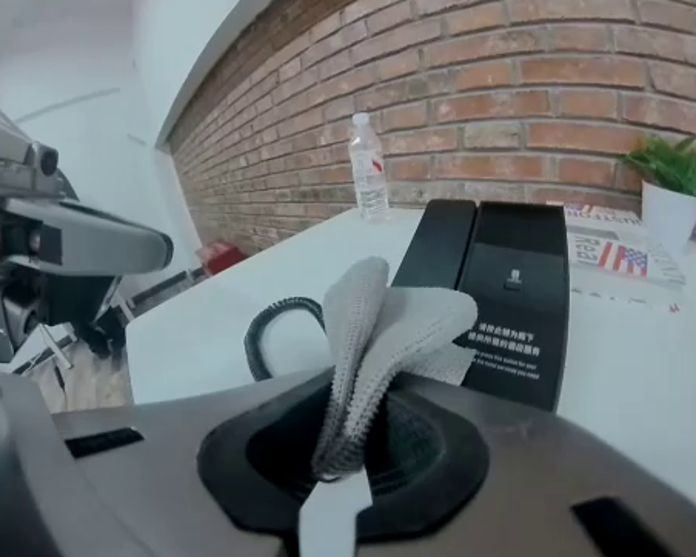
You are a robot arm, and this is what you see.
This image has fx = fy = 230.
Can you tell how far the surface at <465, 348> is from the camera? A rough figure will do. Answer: 126 millimetres
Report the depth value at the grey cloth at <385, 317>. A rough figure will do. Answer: 111 millimetres
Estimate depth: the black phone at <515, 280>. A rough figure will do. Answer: 134 millimetres
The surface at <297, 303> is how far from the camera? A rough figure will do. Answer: 266 millimetres
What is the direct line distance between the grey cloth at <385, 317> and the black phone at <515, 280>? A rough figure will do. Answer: 95 millimetres
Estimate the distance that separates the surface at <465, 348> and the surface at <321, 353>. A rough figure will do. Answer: 127 millimetres
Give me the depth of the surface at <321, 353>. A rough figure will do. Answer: 209 millimetres
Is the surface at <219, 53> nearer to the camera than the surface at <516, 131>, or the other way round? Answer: The surface at <516, 131>
